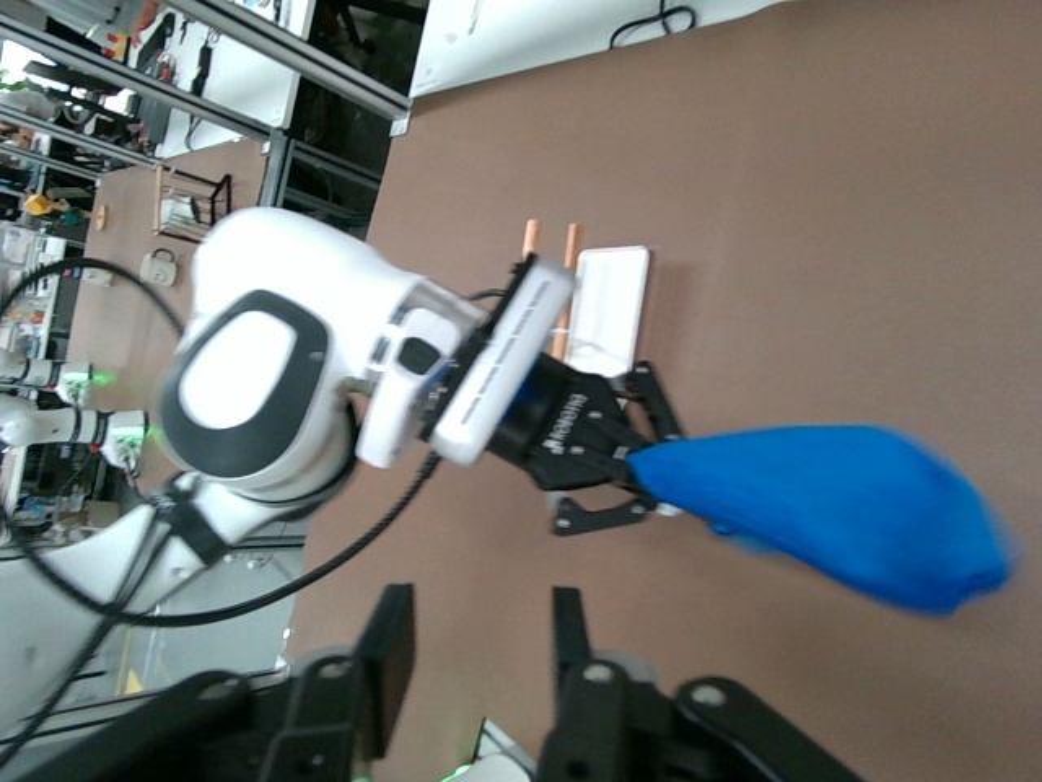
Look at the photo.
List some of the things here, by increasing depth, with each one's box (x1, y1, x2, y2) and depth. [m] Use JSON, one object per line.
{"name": "wooden stick", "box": [550, 223, 583, 362], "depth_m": 0.730}
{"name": "wooden stick", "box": [523, 218, 541, 257], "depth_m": 0.733}
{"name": "white rectangular tray", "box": [565, 246, 650, 378], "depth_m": 0.795}

